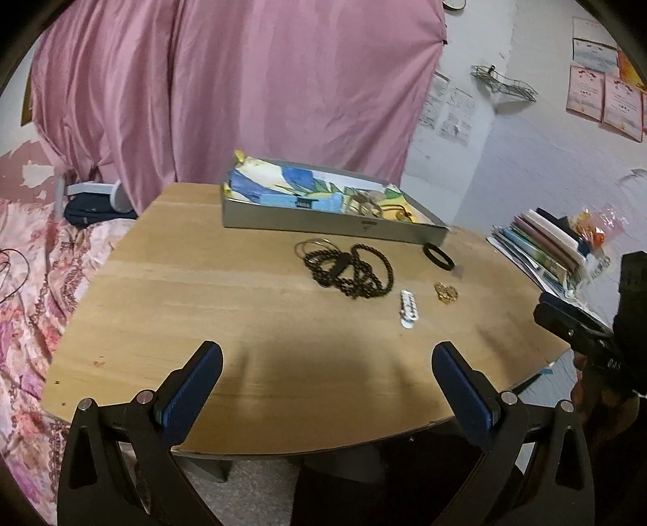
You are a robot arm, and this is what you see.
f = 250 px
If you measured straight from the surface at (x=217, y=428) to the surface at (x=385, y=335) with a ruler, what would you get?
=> 14.8 centimeters
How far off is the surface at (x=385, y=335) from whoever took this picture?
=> 20.1 centimeters
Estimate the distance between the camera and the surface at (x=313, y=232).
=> 31.3 centimeters
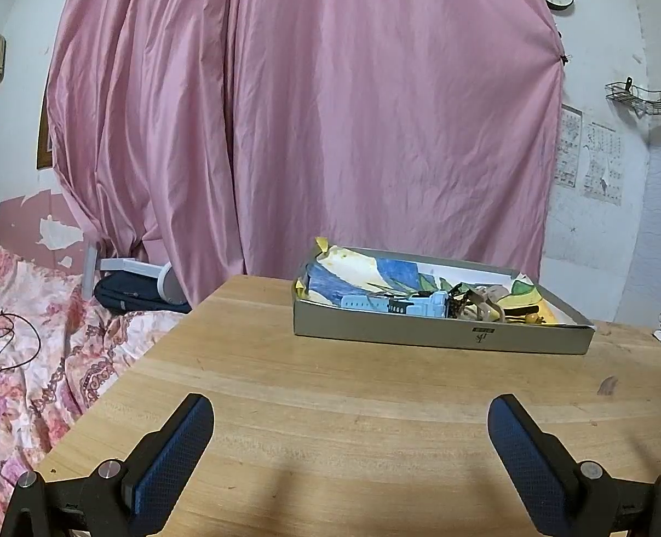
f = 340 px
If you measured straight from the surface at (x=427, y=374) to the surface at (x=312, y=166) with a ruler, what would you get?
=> 79.3 centimeters
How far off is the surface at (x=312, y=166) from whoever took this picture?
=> 94.7 centimeters
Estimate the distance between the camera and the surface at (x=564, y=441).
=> 17.8 centimeters
